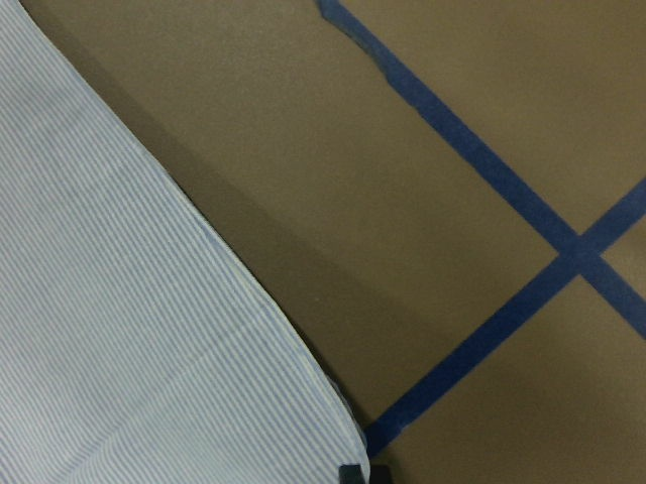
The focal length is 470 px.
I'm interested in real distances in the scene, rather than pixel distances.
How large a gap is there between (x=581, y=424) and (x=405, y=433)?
0.07 meters

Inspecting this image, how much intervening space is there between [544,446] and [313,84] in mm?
169

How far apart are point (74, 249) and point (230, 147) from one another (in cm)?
8.3

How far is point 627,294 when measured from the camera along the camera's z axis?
173mm

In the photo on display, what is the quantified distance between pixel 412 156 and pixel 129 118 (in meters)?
0.13

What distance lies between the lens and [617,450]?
6.71 inches

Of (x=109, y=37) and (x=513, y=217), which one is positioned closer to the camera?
(x=513, y=217)

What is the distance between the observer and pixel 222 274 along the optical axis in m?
0.19

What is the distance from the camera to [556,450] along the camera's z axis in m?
0.17

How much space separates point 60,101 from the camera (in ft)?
0.70

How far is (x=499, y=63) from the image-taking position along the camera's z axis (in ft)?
0.61

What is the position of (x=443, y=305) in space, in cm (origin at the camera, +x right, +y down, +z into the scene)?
(4.7, 2.5, 18.4)

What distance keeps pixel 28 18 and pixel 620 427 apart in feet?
1.01

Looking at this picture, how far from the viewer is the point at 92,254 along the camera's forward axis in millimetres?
205

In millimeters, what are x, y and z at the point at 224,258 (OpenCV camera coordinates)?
(-42, 8, 195)

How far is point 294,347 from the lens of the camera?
18.4 centimetres

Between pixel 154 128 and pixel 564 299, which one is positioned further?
pixel 154 128

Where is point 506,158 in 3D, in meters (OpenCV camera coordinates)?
(0.071, -0.032, 0.183)

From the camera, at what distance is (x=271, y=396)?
18.1 cm

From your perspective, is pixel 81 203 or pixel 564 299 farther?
pixel 81 203

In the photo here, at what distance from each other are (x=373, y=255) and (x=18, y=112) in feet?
0.58
